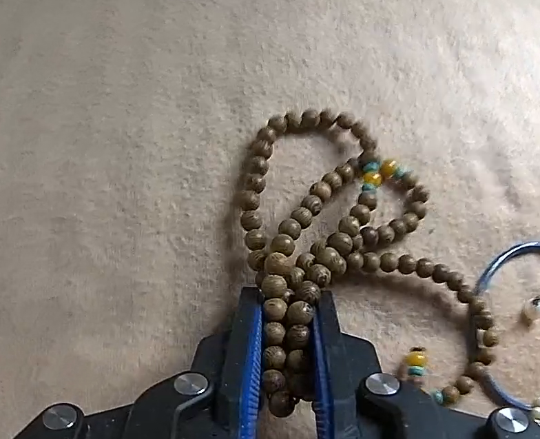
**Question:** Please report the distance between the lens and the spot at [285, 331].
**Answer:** 11 centimeters

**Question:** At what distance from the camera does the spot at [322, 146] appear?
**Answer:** 15 centimeters

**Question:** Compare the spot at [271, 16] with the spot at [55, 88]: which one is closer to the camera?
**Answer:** The spot at [55, 88]

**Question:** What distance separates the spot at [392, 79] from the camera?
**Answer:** 17 centimeters

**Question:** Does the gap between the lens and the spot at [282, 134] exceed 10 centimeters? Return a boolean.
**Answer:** True

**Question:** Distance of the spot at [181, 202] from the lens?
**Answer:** 14 centimeters

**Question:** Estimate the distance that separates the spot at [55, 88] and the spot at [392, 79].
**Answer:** 14 centimeters

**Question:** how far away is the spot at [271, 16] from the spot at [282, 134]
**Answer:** 6 centimeters

